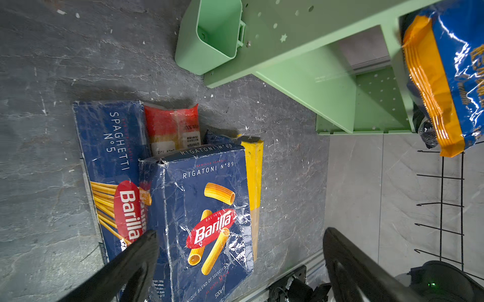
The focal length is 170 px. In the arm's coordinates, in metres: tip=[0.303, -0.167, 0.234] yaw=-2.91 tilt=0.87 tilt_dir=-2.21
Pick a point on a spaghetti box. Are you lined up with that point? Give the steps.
Spaghetti box: pixel (113, 157)
Spot straight below the gripper: (165, 198)
Gap right in the image ≈ -0.040 m
Gap up in the image ≈ 0.040 m
Image right, in the arm's axes = (cos(yaw), sin(yaw)) = (cos(-2.91), sin(-2.91)) = (-0.973, -0.230)
Image up, in the arm's axes = (-sin(yaw), cos(yaw)) = (0.230, -0.973)
Move = gap right × image right + gap up × image up = -0.040 × (-0.973, -0.230) + 0.040 × (0.230, -0.973) = (0.048, -0.030) m
Goal = tip + move = (0.303, -0.167) + (0.048, -0.030) = (0.351, -0.197) m
Distance to move = √(0.048² + (-0.030)²) = 0.057 m
Lined up (within 0.02 m)? 0.057 ≥ 0.02, so no
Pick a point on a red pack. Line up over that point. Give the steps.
Red pack: pixel (171, 128)
Spot straight below the gripper: (165, 198)
Gap right in the image ≈ 0.031 m
Gap up in the image ≈ 0.080 m
Image right, in the arm's axes = (cos(yaw), sin(yaw)) = (cos(-2.91), sin(-2.91)) = (-0.973, -0.230)
Image up, in the arm's axes = (-sin(yaw), cos(yaw)) = (0.230, -0.973)
Move = gap right × image right + gap up × image up = 0.031 × (-0.973, -0.230) + 0.080 × (0.230, -0.973) = (-0.012, -0.085) m
Goal = tip + move = (0.303, -0.167) + (-0.012, -0.085) = (0.291, -0.252) m
Distance to move = √((-0.012)² + (-0.085)²) = 0.086 m
Already lined up (within 0.02 m)? 0.086 ≥ 0.02, so no
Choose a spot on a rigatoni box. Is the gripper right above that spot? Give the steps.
Rigatoni box: pixel (207, 209)
Spot straight below the gripper: (165, 198)
Gap right in the image ≈ 0.060 m
Gap up in the image ≈ -0.026 m
Image right, in the arm's axes = (cos(yaw), sin(yaw)) = (cos(-2.91), sin(-2.91)) = (-0.973, -0.230)
Image up, in the arm's axes = (-sin(yaw), cos(yaw)) = (0.230, -0.973)
Move = gap right × image right + gap up × image up = 0.060 × (-0.973, -0.230) + (-0.026) × (0.230, -0.973) = (-0.064, 0.011) m
Goal = tip + move = (0.303, -0.167) + (-0.064, 0.011) = (0.239, -0.156) m
Distance to move = √((-0.064)² + 0.011²) = 0.065 m
Lined up (within 0.02 m)? 0.065 ≥ 0.02, so no
